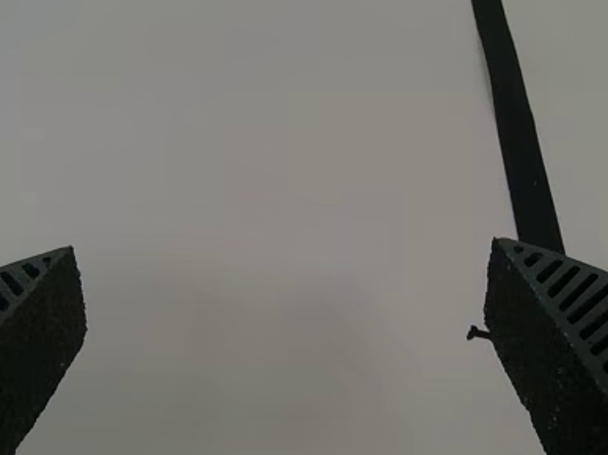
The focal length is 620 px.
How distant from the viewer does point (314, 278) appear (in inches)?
13.00

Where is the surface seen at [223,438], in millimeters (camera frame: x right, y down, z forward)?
(-36, 95, 274)

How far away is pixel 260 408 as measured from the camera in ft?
0.927

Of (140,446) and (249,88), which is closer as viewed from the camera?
(140,446)

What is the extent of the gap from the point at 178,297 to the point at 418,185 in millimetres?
156

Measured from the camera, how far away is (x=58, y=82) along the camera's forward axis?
1.479 ft

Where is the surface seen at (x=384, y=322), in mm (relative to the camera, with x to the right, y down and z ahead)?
(41, 48, 311)

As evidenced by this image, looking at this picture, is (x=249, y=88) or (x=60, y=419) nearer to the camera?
(x=60, y=419)

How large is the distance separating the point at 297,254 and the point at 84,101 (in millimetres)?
204

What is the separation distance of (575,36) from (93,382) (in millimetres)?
415

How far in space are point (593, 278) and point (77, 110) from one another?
1.301 feet

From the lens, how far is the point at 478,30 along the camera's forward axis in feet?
1.564

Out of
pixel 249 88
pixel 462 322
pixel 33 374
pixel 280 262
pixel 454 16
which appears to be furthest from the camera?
pixel 454 16

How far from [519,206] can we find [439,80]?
125 mm

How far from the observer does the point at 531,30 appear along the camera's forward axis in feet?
1.558

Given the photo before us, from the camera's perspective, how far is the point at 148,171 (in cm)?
38.7

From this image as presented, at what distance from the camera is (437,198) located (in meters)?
0.365

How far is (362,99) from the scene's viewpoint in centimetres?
42.6

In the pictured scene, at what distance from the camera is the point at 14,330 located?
97mm

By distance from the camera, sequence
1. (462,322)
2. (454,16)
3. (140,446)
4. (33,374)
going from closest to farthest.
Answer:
(33,374) → (140,446) → (462,322) → (454,16)

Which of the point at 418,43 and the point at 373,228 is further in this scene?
the point at 418,43

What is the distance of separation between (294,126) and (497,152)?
0.430ft

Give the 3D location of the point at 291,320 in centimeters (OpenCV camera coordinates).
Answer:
(-0.6, 4.8, 31.3)
